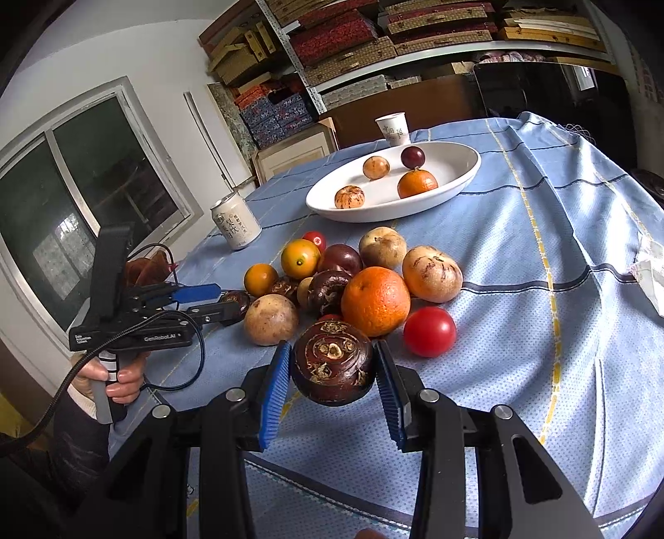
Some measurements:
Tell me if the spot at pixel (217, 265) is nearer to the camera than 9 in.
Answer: nope
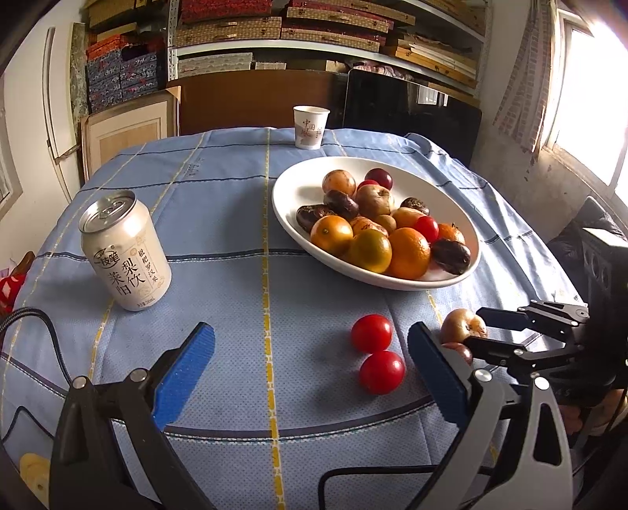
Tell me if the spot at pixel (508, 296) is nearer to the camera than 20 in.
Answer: yep
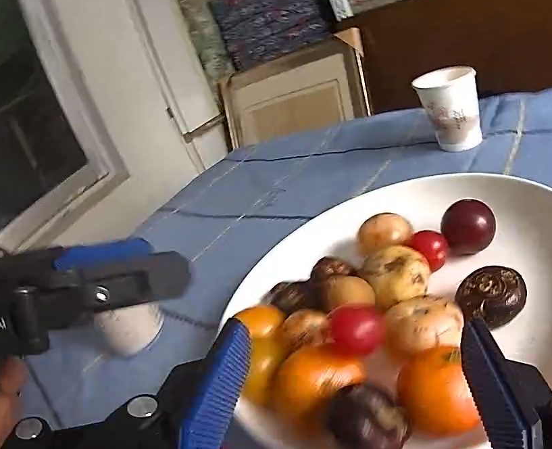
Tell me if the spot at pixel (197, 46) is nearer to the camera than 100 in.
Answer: yep
